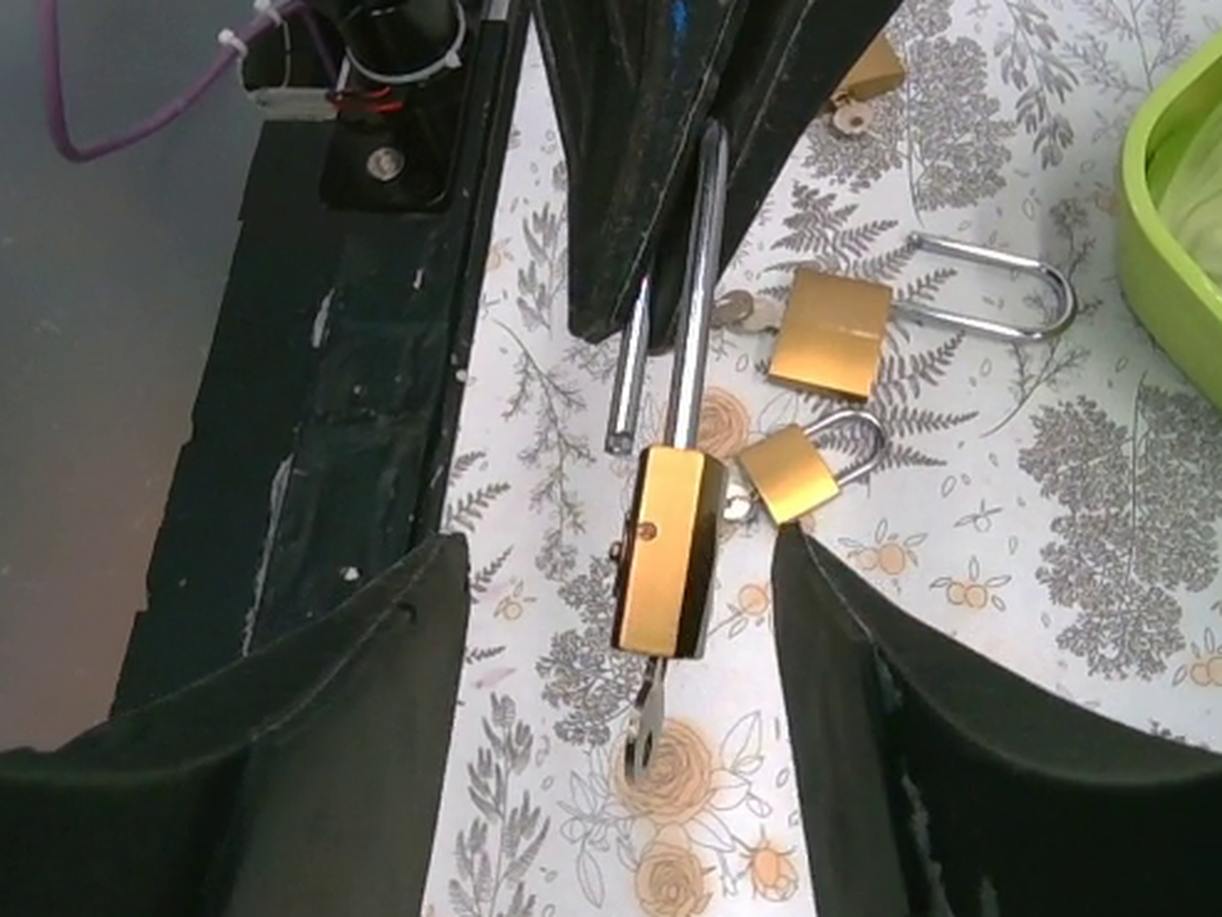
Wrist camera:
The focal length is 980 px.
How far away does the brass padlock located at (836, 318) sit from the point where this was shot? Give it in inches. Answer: I'd estimate 17.1 inches.
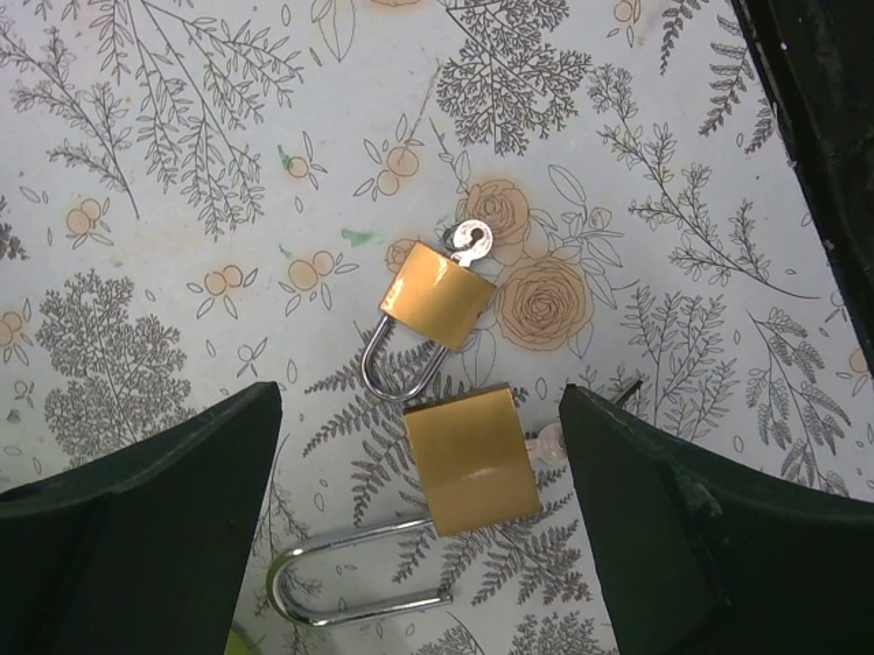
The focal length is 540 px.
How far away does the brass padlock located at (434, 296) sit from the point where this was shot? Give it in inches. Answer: I'd estimate 8.2 inches.
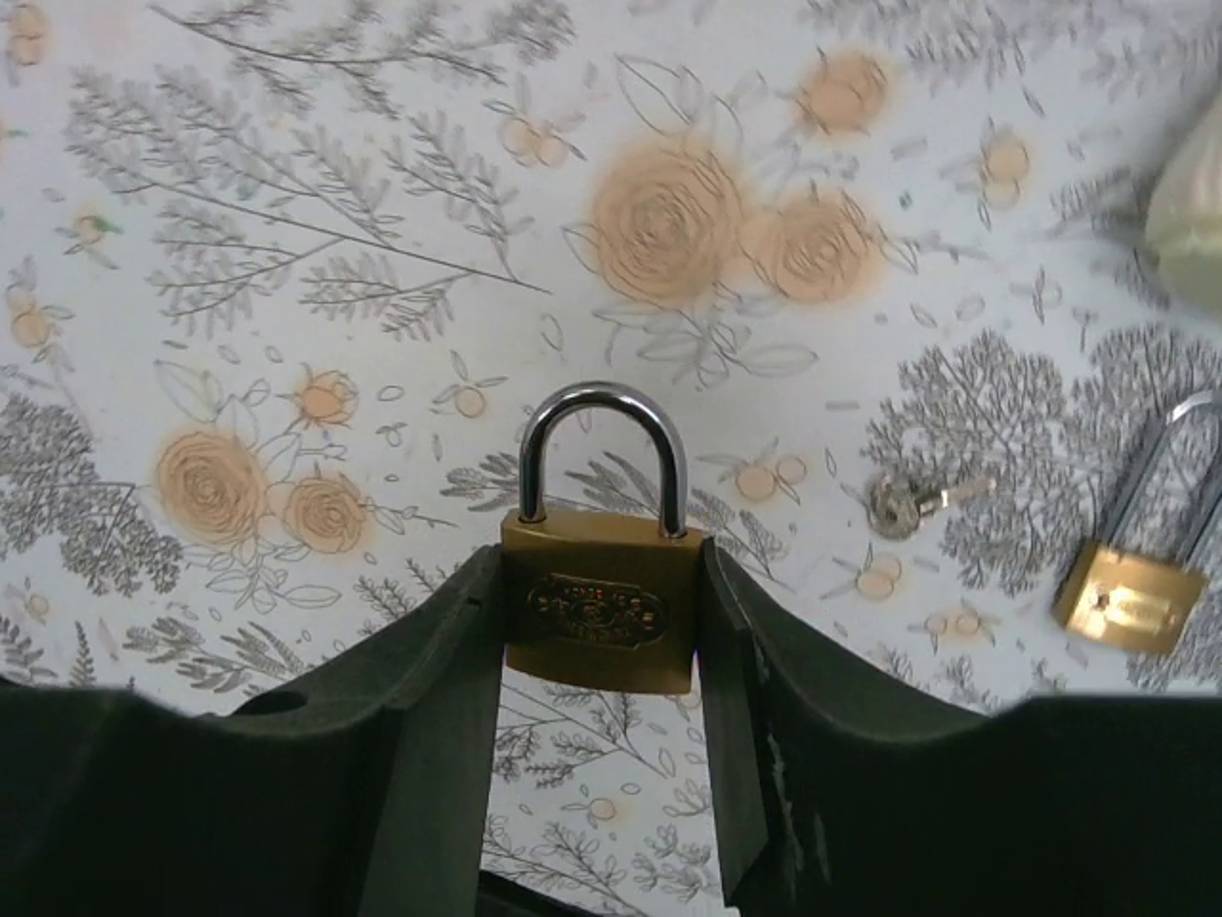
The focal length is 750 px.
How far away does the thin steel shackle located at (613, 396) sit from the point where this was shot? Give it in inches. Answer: I'd estimate 5.1 inches.
